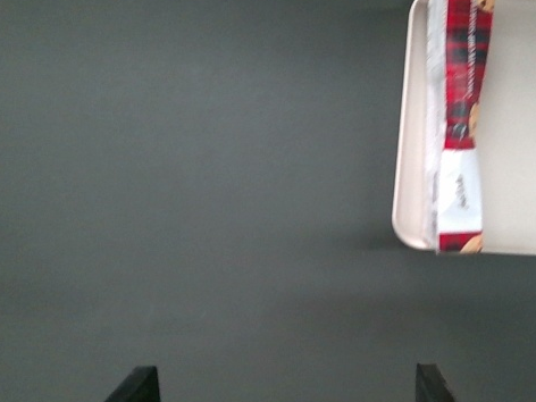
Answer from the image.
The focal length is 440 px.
Aiming the tool tip at the box near x=460, y=117 without moving forward requires 143 millimeters right and 109 millimeters up.
Measured from the camera, the box near x=460, y=117 is 396 millimeters away.
